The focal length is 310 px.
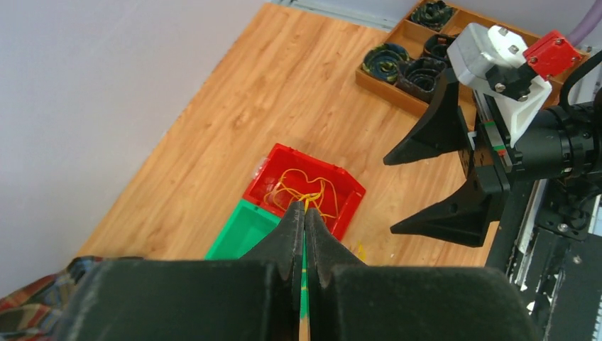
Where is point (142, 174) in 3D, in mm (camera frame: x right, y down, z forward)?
(-366, 2, 680)

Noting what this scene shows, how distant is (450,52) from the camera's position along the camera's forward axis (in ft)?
0.72

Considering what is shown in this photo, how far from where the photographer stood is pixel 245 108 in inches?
27.82

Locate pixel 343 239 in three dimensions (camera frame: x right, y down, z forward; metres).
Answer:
(0.066, 0.118, 0.551)

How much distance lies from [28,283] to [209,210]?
1.165ft

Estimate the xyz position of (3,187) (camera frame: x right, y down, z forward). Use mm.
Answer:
(-475, 22, 476)

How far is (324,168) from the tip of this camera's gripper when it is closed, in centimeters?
38.5

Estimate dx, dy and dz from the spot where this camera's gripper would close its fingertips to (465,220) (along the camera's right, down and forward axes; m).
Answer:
(0.135, 0.021, 0.108)

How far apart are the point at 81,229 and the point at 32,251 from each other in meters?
0.08

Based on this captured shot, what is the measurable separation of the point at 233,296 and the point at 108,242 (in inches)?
28.68

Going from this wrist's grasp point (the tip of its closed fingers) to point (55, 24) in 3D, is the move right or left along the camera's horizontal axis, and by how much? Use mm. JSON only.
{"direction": "left", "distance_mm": 375}

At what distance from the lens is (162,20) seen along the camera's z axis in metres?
0.60

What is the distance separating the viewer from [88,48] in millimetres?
505

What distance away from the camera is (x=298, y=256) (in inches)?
3.37

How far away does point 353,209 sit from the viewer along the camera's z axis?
536 mm

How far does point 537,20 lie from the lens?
0.63 m

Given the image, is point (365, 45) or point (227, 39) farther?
point (227, 39)

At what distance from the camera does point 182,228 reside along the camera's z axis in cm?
61.2

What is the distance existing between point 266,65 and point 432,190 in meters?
0.48

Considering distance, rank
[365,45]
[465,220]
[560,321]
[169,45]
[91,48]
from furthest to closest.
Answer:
1. [365,45]
2. [169,45]
3. [91,48]
4. [560,321]
5. [465,220]

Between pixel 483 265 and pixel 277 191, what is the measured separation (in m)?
0.38

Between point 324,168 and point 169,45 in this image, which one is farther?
point 169,45

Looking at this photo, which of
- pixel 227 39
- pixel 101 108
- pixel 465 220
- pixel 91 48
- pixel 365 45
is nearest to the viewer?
pixel 465 220

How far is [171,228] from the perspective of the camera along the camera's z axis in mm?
616

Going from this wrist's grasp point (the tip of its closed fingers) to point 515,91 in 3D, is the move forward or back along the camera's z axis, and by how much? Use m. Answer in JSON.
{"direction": "forward", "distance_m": 0.035}

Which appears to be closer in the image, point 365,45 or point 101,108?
point 101,108

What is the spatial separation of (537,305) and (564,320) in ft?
0.11
